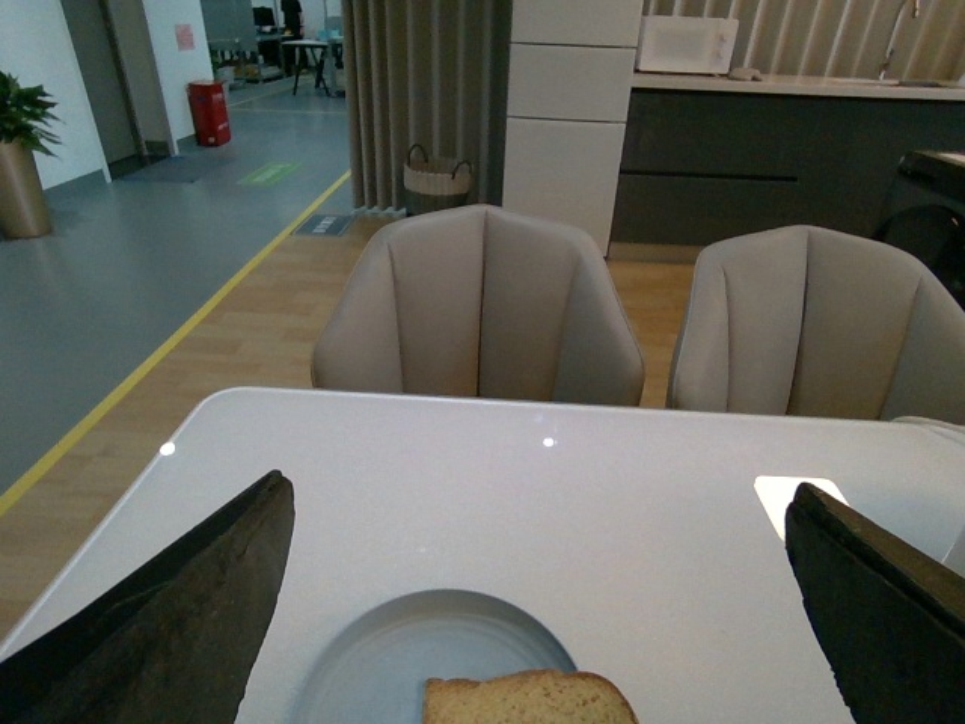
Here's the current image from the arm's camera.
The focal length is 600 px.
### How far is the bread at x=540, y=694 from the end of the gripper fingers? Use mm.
Distance is 342 mm.

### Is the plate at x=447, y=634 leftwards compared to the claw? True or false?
true

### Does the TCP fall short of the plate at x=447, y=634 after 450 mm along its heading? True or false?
false

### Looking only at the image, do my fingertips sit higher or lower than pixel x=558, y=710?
The fingertips are higher in the image.

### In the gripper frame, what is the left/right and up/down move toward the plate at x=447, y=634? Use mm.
To line the gripper up with the plate at x=447, y=634 in its own frame, it should move 35 mm left and 335 mm down.

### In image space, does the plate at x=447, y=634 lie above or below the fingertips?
The plate at x=447, y=634 appears below the fingertips in the 2D image.

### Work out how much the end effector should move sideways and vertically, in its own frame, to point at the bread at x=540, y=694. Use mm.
It's 29 mm right and 305 mm down in the gripper's frame.

